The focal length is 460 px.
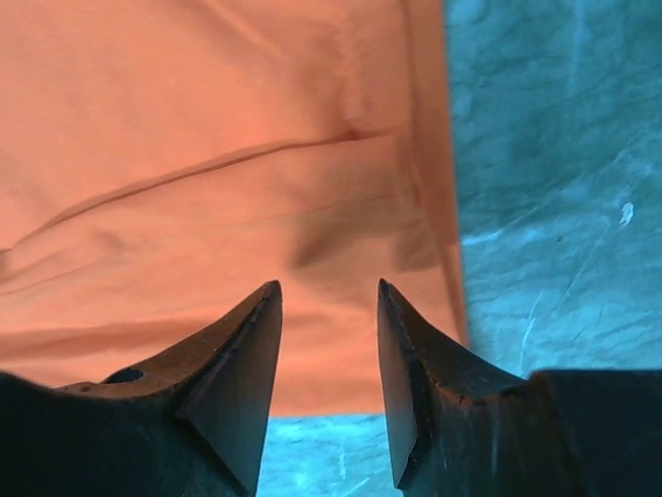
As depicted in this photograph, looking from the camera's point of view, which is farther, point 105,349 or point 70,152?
point 105,349

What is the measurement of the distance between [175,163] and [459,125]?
9.0 cm

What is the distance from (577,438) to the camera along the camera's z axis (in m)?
0.03

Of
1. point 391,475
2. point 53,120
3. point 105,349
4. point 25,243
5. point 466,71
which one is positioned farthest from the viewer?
point 391,475

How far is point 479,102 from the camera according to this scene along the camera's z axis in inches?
4.98

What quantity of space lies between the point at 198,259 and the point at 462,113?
10.9 centimetres

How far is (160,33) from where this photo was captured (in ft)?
0.41

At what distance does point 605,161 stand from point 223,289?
142mm

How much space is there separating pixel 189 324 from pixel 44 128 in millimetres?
94

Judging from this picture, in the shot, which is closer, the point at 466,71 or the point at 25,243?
the point at 466,71

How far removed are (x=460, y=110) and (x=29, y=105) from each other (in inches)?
5.17

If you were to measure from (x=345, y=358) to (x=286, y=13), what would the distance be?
0.14 m

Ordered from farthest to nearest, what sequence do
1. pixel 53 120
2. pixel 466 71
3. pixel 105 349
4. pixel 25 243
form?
pixel 105 349, pixel 25 243, pixel 53 120, pixel 466 71

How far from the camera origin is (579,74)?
118 mm

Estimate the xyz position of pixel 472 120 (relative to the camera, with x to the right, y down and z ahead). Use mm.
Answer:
(41, -37, 130)

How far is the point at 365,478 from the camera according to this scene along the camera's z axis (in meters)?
0.27

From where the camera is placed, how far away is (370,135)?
0.448 ft

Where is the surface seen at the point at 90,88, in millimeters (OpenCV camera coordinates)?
(-72, -48, 136)

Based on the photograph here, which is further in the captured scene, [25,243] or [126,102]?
[25,243]

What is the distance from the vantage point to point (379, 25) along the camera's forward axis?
11.7cm

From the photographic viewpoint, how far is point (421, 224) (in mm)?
155

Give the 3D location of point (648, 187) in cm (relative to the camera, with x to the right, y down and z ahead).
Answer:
(9.7, -1.9, 13.6)

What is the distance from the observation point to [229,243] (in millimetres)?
169
